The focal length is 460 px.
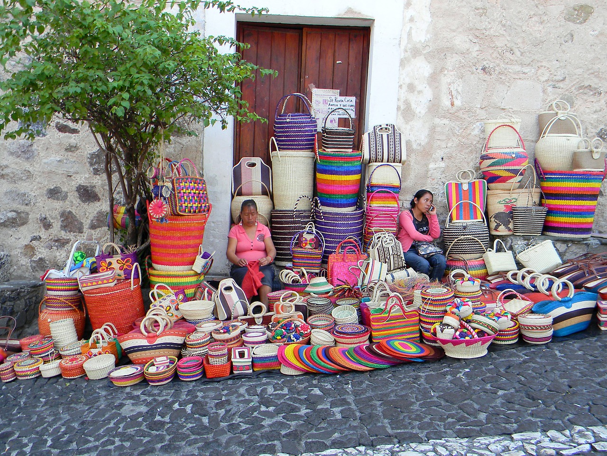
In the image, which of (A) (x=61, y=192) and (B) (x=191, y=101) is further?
(A) (x=61, y=192)

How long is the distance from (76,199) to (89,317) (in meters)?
1.40

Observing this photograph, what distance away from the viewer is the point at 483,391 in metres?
2.81

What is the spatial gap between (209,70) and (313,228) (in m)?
1.81

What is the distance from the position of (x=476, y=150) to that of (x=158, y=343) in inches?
150

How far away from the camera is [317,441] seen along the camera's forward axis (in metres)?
2.40

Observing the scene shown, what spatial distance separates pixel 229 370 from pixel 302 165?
230cm

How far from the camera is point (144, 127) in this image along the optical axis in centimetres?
394

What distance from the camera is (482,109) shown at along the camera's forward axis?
5.05 m

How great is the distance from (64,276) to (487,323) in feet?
11.2

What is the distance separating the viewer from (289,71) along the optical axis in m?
5.13

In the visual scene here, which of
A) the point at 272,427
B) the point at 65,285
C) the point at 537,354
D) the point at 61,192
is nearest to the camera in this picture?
the point at 272,427

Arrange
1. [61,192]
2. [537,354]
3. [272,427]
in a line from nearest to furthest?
[272,427]
[537,354]
[61,192]

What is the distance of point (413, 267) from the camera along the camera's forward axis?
4.59 meters

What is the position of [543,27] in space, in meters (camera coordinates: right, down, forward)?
(2.59, -2.16, 5.00)

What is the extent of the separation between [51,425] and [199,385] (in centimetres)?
88

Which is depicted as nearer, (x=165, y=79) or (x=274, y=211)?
(x=165, y=79)

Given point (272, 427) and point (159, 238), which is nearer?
point (272, 427)

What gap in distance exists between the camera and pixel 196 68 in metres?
3.49

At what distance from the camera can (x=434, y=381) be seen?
298 centimetres

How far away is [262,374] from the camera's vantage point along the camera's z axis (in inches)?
128

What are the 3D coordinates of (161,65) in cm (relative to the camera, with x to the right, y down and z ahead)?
(-100, -114, 326)

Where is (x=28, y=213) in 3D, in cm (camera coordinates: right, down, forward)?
(-276, -14, 465)
